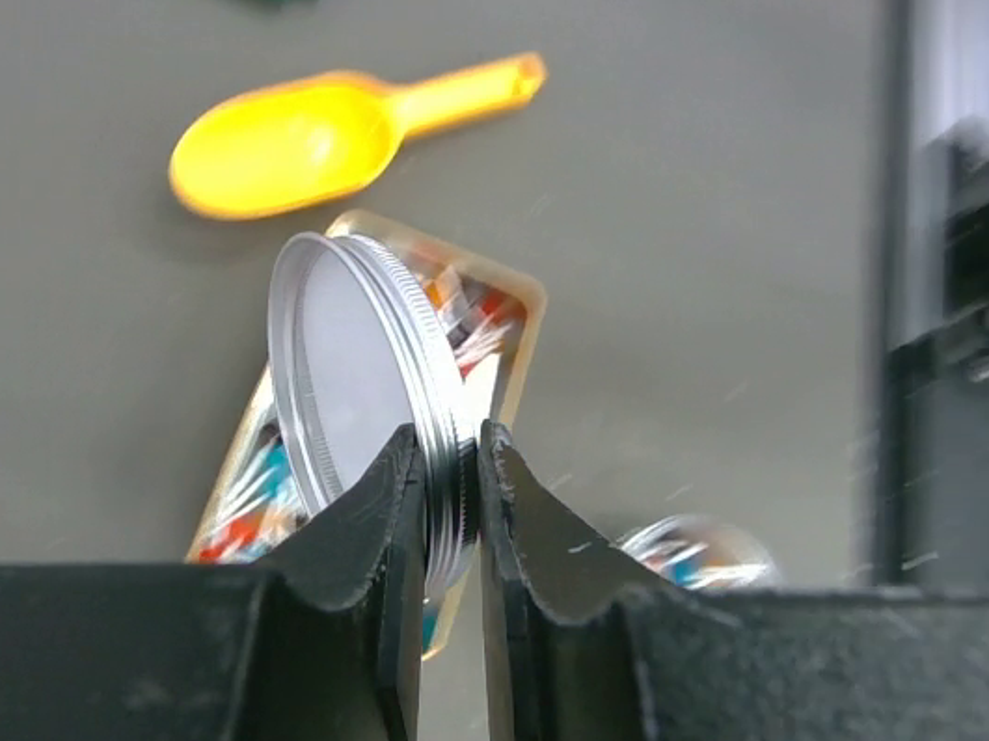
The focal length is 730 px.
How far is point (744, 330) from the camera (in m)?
0.459
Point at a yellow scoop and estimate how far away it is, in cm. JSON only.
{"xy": [295, 144], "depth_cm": 37.9}
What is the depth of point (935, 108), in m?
0.548
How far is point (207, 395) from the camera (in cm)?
37.3
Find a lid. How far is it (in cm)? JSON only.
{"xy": [360, 358], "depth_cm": 16.9}
